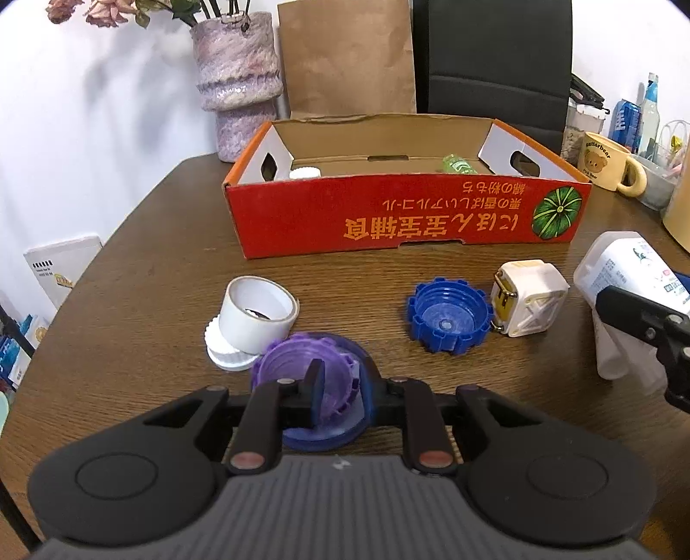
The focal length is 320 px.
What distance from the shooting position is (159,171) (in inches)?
22.26

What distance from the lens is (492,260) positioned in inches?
9.92

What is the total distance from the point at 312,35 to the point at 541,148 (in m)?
0.367

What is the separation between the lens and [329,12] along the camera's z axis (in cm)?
35.1

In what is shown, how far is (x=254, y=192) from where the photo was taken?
0.221m

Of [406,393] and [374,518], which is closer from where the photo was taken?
[374,518]

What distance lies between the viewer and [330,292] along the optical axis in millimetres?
233

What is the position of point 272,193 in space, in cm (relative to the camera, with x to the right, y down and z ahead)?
(-5.1, -6.8, 22.3)

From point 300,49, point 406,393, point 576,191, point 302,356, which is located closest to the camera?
point 406,393

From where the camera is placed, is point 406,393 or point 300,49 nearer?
point 406,393

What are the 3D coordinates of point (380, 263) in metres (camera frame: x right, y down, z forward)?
(0.030, -0.019, 0.254)

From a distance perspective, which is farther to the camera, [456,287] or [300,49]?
[300,49]

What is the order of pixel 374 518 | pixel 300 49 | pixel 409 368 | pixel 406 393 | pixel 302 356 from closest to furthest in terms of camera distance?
pixel 374 518
pixel 406 393
pixel 302 356
pixel 409 368
pixel 300 49

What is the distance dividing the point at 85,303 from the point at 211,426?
26.8 cm

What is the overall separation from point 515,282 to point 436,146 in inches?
12.48

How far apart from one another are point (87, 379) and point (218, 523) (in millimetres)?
220

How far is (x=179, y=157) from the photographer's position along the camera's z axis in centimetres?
55.1

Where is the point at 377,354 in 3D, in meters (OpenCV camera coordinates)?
(0.020, 0.040, 0.190)

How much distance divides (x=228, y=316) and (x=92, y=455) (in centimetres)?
12.5

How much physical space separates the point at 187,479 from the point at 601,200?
542 mm

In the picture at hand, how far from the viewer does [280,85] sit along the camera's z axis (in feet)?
1.348

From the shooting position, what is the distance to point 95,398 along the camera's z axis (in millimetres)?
164

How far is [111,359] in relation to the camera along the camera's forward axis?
0.623 ft
